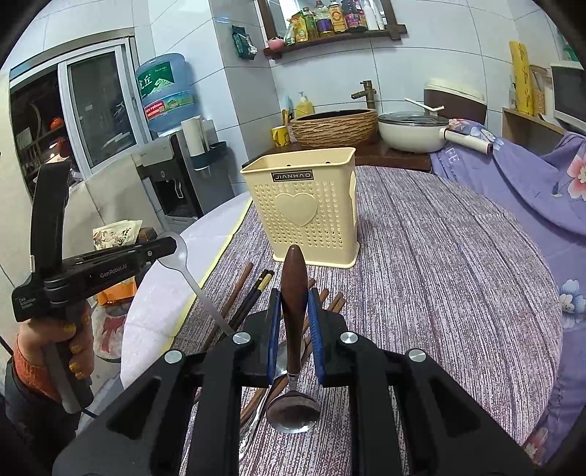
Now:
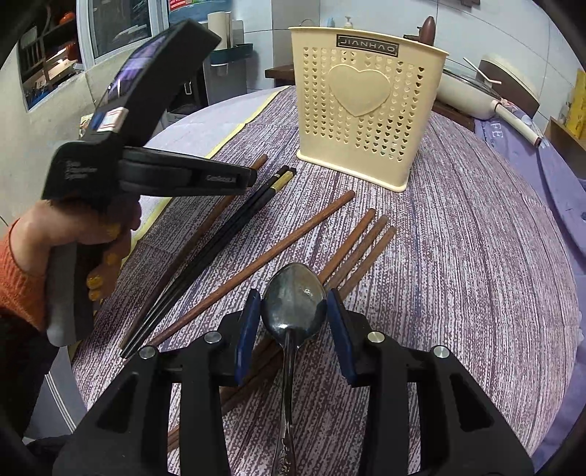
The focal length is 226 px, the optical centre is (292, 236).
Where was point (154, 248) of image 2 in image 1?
[187, 340]
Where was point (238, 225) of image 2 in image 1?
[240, 319]
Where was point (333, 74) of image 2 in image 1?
[278, 201]
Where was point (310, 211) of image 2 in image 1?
hidden
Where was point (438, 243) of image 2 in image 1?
[381, 298]
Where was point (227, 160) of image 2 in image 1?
[224, 271]
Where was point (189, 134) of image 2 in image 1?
[190, 249]
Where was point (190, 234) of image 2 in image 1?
[211, 328]
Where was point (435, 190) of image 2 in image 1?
[381, 254]
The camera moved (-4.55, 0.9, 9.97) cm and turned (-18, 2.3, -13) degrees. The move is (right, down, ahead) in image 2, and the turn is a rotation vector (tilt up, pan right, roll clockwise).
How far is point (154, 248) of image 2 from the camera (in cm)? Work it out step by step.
Match in image 1: (187, 340)
Lens distortion: too large to triangulate
Estimated depth ≈ 17.8 cm
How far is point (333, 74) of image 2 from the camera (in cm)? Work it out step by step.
Match in image 1: (278, 201)
Lens distortion: too large to triangulate
Estimated depth ≈ 16.1 cm
